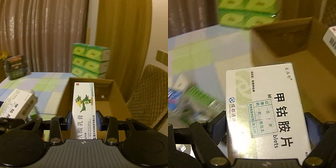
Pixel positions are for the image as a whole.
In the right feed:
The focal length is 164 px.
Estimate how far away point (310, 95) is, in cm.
41.8
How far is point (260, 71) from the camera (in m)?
0.162
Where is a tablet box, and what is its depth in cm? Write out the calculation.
Location: (267, 111)
Edges: (226, 116), (303, 113)
Size in the image = √((303 − 226)² + (116 − 113)²) = 77 px
Real size ≈ 6.7 cm
Depth = focal length × real size ÷ size in the image = 164 × 6.7 ÷ 77 = 14.3 cm
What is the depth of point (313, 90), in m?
0.433
